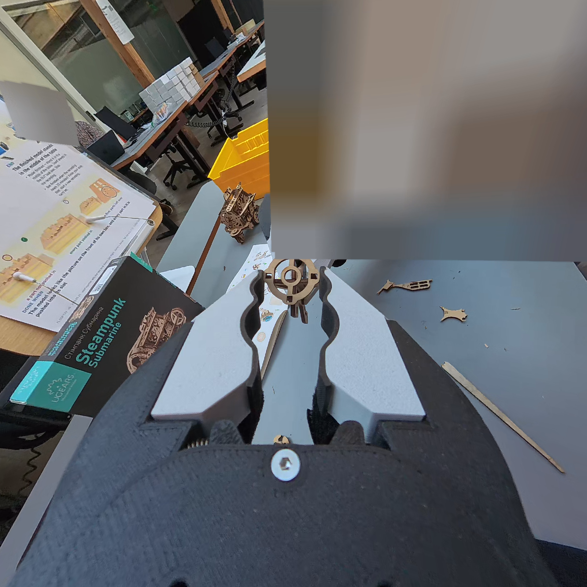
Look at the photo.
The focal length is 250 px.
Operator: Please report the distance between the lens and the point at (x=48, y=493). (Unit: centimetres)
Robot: Depth: 37.8 centimetres.
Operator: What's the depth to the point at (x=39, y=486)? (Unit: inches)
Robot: The depth is 15.5 inches.
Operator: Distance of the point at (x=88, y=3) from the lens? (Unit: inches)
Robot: Approximately 120.9 inches.
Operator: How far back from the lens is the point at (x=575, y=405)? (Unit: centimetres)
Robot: 20.4 centimetres from the camera.
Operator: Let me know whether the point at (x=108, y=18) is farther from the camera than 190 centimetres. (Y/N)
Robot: Y.
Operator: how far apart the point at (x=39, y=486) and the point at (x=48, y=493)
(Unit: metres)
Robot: That's roughly 0.034 metres.
